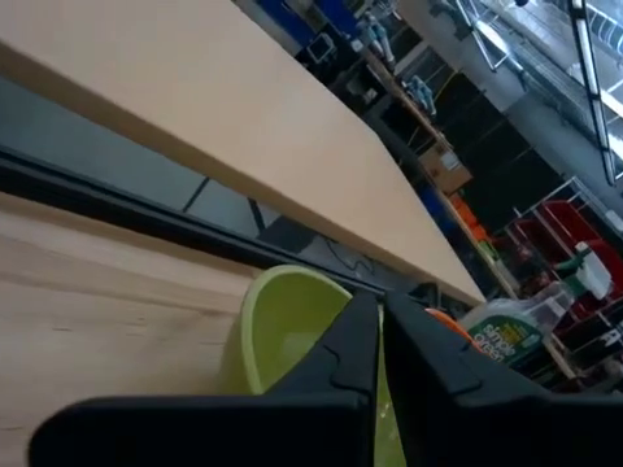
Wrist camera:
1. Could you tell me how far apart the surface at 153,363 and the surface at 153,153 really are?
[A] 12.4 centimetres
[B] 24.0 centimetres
[B]
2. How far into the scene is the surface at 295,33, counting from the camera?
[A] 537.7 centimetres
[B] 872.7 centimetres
[A]
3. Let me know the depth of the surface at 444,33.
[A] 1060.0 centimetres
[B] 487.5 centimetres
[B]
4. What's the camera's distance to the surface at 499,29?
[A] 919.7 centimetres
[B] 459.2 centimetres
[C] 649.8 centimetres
[B]
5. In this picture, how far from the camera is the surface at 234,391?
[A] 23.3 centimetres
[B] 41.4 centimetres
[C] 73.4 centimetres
[A]
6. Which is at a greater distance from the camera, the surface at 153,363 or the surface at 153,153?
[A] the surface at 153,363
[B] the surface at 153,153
[B]
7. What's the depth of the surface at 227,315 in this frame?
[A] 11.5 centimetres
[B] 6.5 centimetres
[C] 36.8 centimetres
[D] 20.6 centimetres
[C]
